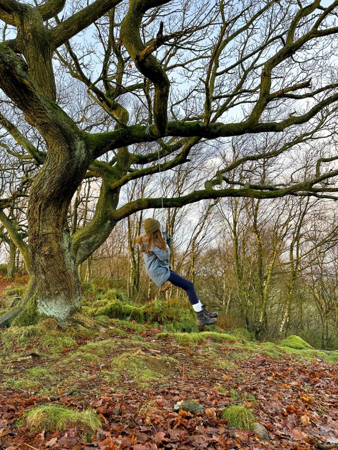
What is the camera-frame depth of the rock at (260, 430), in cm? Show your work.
Edges: (254, 422), (268, 440)
True size parallel to the image plane: about 23.4 cm
Apparent size = sqrt((268 - 254)^2 + (440 - 422)^2) = 23 px
Focal length: about 300 px
Depth = focal length * true size / apparent size = 300 * 23.4 / 23 = 305.2 cm
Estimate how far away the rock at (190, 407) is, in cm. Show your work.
Edges: (174, 404), (204, 409)
True size parallel to the image plane: about 35.1 cm
Apparent size = sqrt((204 - 174)^2 + (409 - 404)^2) = 30 px
Depth = focal length * true size / apparent size = 300 * 35.1 / 30 = 351.0 cm
